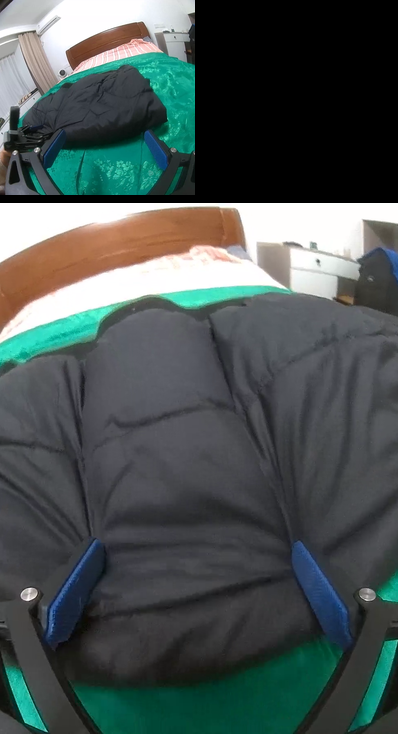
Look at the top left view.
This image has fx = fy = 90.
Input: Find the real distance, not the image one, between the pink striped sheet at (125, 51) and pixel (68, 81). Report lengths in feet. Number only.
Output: 3.5
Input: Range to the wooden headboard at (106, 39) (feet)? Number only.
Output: 5.3
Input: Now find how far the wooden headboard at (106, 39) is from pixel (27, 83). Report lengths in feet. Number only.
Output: 8.1
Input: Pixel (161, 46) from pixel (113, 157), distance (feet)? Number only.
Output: 6.6
